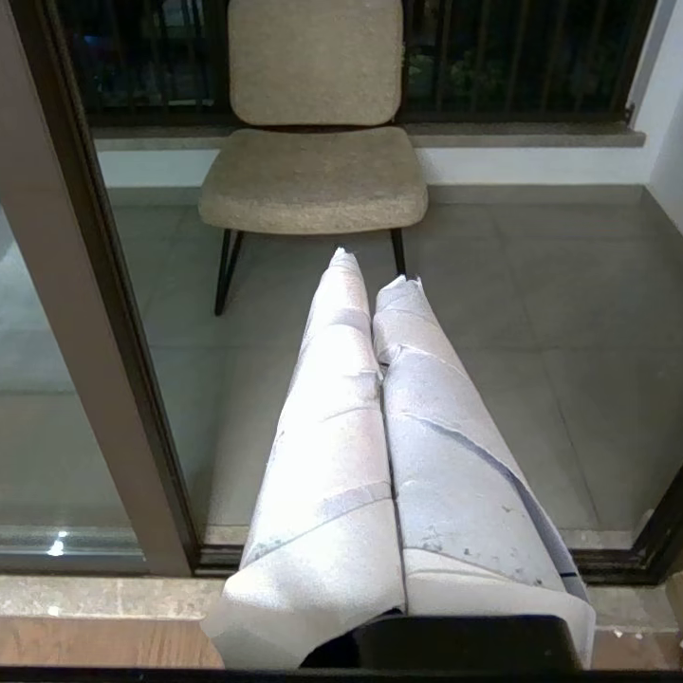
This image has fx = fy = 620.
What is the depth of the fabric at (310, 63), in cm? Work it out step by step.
Physical span: about 51.2 cm
Edges: (229, 63), (400, 63)
Span in pixels = 400 - 229 = 171 px
Distance from the camera = focal length * physical span / span in pixels = 620 * 51.2 / 171 = 185.6 cm
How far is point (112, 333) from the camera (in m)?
0.751
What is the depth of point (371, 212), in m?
1.575
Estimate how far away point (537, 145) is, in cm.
209.8
